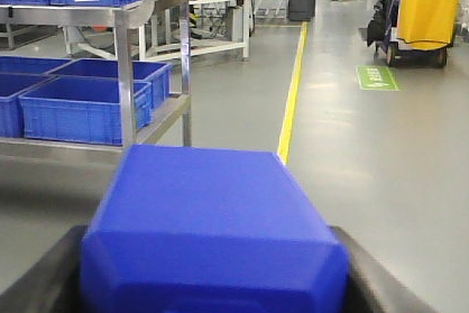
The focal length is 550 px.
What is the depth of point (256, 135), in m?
3.170
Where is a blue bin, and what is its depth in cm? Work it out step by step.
Position in the image: (208, 247)
Opposite edges: (80, 279), (344, 284)
Size in the image = √((344 − 80)² + (284 − 279)²) = 264 px
True size ≈ 4.4 cm
Depth = focal length × true size ÷ size in the image = 550 × 4.4 ÷ 264 = 9.2 cm
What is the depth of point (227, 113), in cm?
350.9
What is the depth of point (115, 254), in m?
0.090
